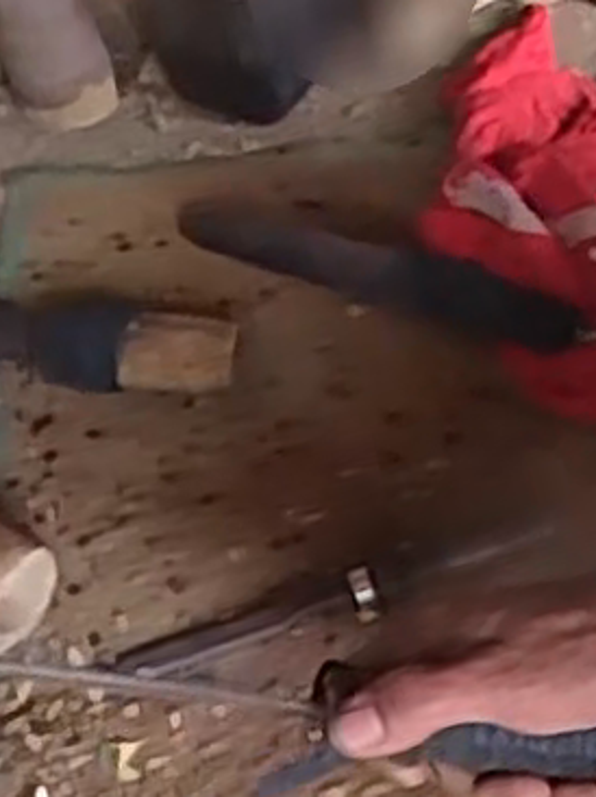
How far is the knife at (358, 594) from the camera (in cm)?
71.4
